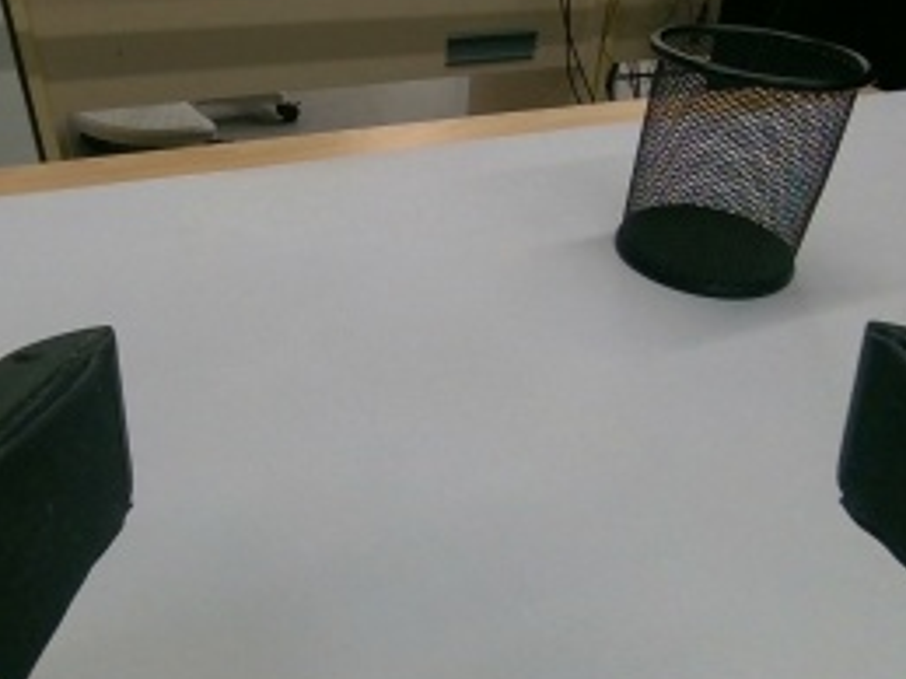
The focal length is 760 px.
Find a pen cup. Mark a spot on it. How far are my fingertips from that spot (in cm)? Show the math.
Where the fingertips would meet: pixel (468, 358), depth: about 11.4 cm
Pen cup: pixel (753, 89), depth: about 28.8 cm
Forward = object depth - fingertip depth = 28.8 - 11.4 = 17.4 cm
Right of the fingertips: about 12.4 cm
Down from the fingertips: about -9.1 cm
Distance = sqrt(forward^2 + right^2 + down^2) = sqrt(17.4^2 + 12.4^2 + (-9.1)^2) = 23.2 cm
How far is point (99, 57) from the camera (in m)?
1.345
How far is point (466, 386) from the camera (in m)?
0.280
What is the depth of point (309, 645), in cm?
19.0
